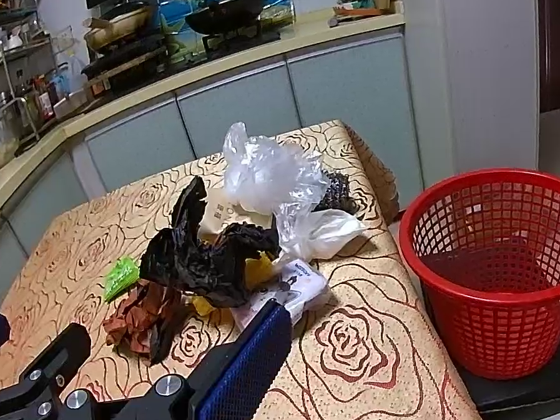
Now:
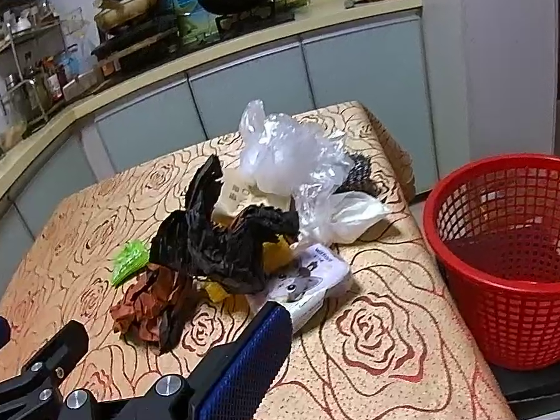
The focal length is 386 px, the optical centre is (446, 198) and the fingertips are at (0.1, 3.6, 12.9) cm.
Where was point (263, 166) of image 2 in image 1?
[244, 186]
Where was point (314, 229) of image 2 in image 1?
[294, 245]
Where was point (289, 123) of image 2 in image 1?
[268, 145]
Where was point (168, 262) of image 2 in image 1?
[157, 278]
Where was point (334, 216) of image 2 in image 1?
[312, 233]
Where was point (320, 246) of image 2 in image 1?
[299, 262]
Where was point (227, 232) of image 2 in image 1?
[211, 249]
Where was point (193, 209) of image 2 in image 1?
[178, 227]
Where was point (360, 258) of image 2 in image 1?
[338, 273]
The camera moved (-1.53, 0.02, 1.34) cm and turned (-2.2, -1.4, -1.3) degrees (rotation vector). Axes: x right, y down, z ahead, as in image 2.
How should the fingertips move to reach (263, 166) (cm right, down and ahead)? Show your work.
Match in image 1: (244, 186)
Lens distortion: too large to triangulate
Depth by eye: about 29.4 cm
Right of the camera: about -15.3 cm
Down from the camera: about -2.7 cm
From the fingertips = (right, down, depth) - fingertips = (-15.3, -2.7, 29.4) - (0.1, 3.6, 12.9) = (-15.4, -6.3, 16.5) cm
Between the fingers? no
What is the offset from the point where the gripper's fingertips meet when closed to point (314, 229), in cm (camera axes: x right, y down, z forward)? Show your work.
Match in image 1: (294, 245)
Lens distortion: too large to triangulate
Depth by eye: about 30.8 cm
Right of the camera: about -11.1 cm
Down from the camera: about 2.6 cm
From the fingertips = (right, down, depth) - fingertips = (-11.1, 2.6, 30.8) - (0.1, 3.6, 12.9) = (-11.2, -1.0, 17.9) cm
Between the fingers? no
